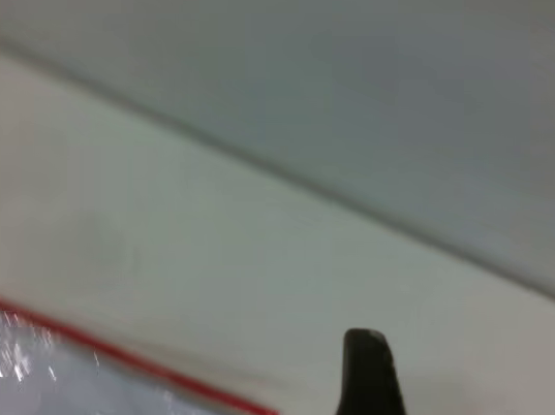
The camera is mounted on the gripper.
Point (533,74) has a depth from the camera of 37.3 centimeters.
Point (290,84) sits 49.1 centimeters from the camera.
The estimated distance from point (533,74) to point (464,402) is 30.2 centimeters.
